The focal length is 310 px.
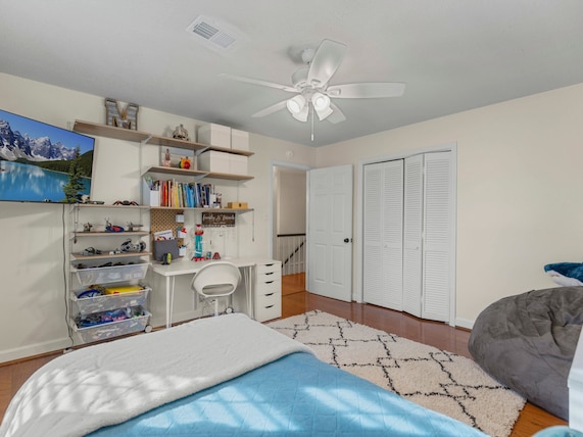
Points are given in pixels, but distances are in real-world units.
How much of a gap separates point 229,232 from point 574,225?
3.59 m

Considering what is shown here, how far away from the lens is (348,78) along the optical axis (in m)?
2.61

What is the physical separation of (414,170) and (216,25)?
9.40ft

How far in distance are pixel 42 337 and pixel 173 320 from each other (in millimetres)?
1173

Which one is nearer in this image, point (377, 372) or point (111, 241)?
point (377, 372)

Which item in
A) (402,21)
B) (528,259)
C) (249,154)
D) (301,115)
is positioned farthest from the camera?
(249,154)

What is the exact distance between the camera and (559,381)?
1879mm

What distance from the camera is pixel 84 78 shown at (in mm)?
2665

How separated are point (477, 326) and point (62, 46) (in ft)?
12.5

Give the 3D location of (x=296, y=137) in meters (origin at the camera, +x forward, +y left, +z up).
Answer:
(4.52, -0.07, 1.18)

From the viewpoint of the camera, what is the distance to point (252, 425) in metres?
0.95

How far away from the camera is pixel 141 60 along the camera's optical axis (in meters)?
2.38

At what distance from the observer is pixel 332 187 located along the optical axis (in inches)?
189

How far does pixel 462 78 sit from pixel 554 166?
4.14ft

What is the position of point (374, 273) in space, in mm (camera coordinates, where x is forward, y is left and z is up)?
(4377, -1163, -767)

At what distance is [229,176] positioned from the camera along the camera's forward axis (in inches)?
146

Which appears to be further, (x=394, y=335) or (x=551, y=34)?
(x=394, y=335)

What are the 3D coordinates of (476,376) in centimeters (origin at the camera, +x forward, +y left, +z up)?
(238, -142, -121)

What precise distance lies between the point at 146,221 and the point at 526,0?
11.5 feet

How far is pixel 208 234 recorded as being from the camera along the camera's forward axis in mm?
3872

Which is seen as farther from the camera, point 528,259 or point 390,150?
point 390,150

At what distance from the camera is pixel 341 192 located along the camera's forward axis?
467cm

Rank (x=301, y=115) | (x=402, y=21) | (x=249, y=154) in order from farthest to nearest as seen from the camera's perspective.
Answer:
(x=249, y=154) > (x=301, y=115) > (x=402, y=21)
